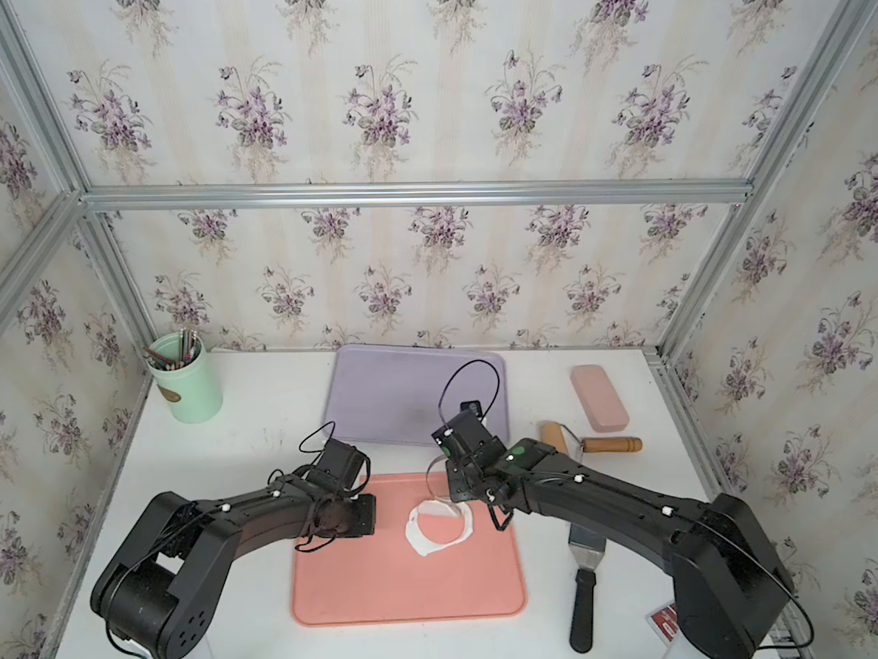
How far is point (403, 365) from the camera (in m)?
1.211
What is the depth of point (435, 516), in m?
0.917
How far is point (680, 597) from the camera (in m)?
0.484
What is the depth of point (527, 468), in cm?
61.8
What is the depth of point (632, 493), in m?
0.538
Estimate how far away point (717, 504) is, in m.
0.495
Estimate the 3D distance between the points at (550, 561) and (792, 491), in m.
0.432
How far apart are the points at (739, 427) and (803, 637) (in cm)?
37.6
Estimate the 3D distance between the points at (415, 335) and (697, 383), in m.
0.630
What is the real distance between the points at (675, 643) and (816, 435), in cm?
53.6
